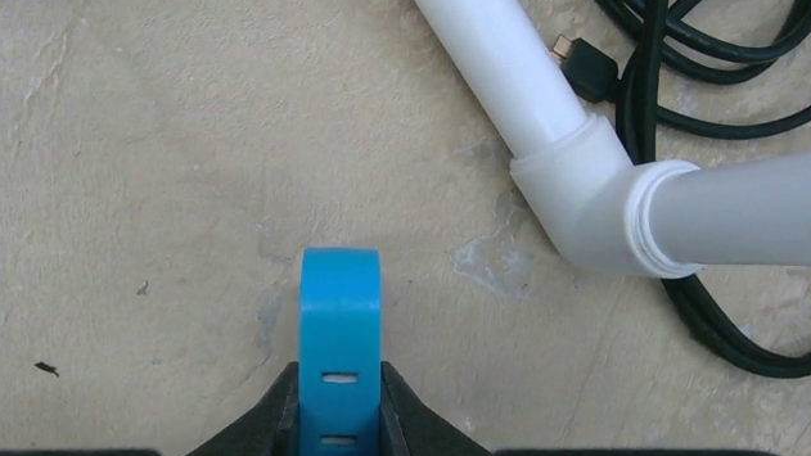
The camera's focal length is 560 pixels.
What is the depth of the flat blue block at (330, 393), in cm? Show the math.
True span ≈ 1.6 cm
Edges: (298, 393), (379, 395)
Apparent span = √((379 - 298)² + (395 - 393)²) = 81 px
Depth = focal length · true span / apparent span = 560 · 1.6 / 81 = 11.1 cm
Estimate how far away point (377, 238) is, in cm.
18.6
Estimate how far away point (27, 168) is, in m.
0.160
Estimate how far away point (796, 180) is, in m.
0.113
